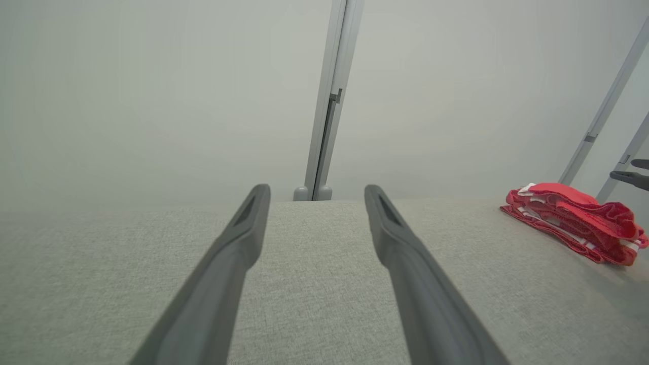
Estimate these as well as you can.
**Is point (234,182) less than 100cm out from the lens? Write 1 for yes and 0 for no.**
1

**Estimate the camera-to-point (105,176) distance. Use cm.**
Looks like 52.5cm.

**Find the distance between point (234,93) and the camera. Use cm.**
Its depth is about 52.9cm.

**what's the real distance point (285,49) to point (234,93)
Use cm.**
Roughly 14.2cm.

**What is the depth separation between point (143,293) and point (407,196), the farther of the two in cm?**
Estimated 61.2cm.

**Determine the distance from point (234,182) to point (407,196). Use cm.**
My estimate is 53.0cm.

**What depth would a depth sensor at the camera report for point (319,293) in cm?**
Somewhere near 21.4cm.

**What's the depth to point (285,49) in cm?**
Point (285,49) sits about 52.1cm away.

